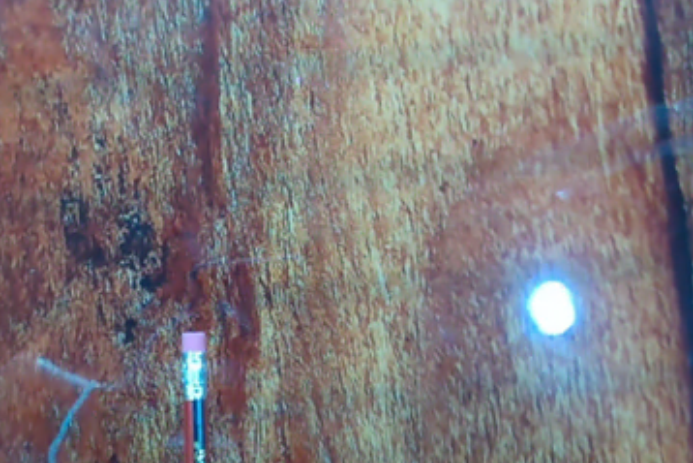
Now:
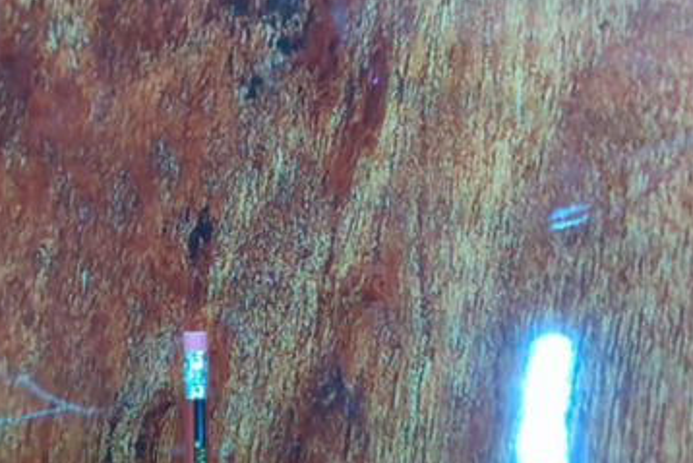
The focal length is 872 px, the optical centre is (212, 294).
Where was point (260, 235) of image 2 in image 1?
out of view
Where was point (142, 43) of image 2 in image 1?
[12, 318]
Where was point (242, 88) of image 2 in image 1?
[119, 335]
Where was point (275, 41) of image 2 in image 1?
[138, 283]
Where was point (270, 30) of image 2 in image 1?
[130, 274]
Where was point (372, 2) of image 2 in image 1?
[220, 223]
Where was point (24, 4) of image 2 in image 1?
out of view
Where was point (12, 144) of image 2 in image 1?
out of view
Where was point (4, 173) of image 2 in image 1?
out of view
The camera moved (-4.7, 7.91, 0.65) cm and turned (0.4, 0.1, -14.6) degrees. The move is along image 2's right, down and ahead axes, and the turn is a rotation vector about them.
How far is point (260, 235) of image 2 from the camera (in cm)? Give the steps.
Match in image 1: out of view, so can't triangulate
Depth ≈ 30.4 cm
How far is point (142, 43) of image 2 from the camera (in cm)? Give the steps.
Match in image 1: (12, 318)
Lens distortion: small
Without the rotation = (12, 318) rotated by (-0.4, -0.1, 14.6) degrees = (10, 273)
Disparity in y = 273 - 43 = 230 px
Pixels from centre = 273 - 294 = -21 px
Depth = (focal length × move down - pixels from centre × move ahead) / disparity = (872 × 7.91 - (-21) × 0.65) / 230 = (6897.52 - (-13.65)) / 230 = 6911.17 / 230 = 30.0 cm
